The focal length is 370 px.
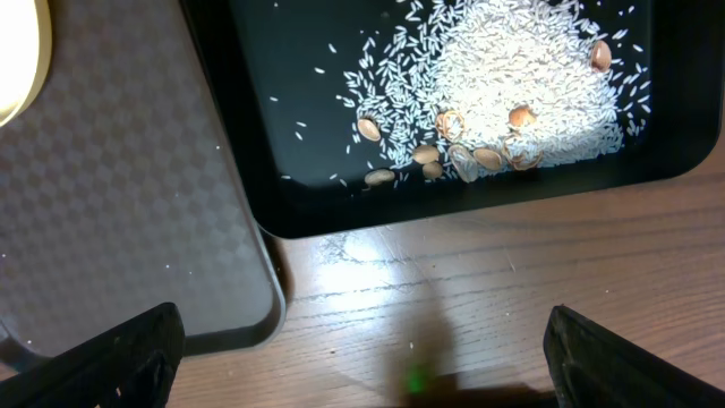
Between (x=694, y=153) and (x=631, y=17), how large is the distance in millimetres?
88

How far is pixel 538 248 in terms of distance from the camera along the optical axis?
27.3 centimetres

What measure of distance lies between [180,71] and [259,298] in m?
0.184

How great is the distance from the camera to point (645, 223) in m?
0.260

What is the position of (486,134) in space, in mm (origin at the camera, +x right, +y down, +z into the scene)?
(85, -45, 244)

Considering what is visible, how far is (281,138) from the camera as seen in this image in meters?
0.261

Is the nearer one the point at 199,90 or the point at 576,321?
the point at 576,321

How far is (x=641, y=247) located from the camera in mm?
266

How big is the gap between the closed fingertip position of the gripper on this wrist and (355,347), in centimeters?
24.0

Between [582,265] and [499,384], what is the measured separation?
12.6 centimetres

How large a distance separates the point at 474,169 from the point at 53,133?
0.314 metres

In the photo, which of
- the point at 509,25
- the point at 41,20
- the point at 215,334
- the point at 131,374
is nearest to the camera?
the point at 131,374

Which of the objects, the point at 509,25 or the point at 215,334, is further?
the point at 215,334

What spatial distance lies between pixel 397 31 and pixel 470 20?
0.045 metres

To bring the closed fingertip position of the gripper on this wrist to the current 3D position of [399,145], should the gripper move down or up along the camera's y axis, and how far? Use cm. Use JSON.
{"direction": "up", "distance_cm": 7.4}

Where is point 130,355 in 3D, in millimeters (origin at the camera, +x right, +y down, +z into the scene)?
(-46, 31, 74)

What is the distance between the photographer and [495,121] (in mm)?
241

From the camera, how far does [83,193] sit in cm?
29.2

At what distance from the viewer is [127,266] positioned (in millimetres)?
311

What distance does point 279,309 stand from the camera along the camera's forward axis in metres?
0.303

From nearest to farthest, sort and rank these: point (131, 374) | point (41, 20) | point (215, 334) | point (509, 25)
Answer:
point (131, 374)
point (509, 25)
point (41, 20)
point (215, 334)

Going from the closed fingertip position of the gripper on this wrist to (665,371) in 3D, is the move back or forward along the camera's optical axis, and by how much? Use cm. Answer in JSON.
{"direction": "back", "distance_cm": 3.2}

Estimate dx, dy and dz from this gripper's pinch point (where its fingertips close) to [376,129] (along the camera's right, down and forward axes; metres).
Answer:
(0.012, -0.085, 0.157)

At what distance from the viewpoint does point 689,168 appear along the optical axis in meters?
0.201

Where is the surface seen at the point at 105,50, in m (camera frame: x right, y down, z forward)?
(-0.177, -0.106, 0.254)

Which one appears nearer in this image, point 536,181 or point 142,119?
point 536,181

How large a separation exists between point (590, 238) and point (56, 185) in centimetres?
41.5
